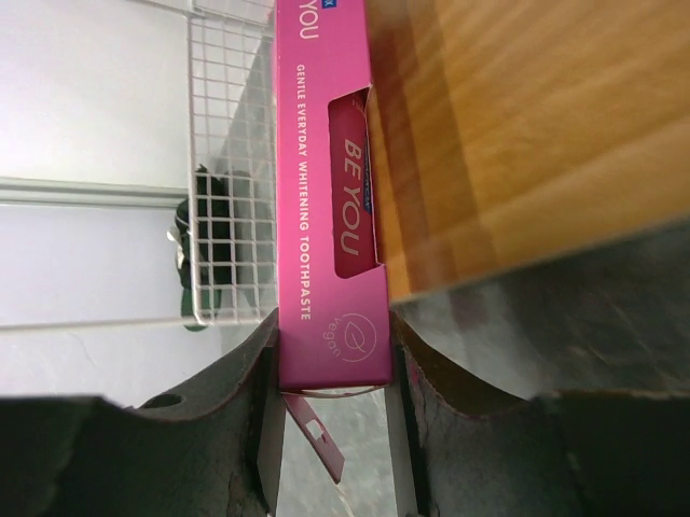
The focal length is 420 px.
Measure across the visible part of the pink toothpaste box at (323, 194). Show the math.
Physical span ≈ 3.0 cm
Endpoints: (277, 196), (370, 194)
Apparent span = sqrt((370 - 277)^2 + (196 - 194)^2) = 93 px
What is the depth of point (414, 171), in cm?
16.5
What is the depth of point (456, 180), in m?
0.14
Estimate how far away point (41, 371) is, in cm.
57.6
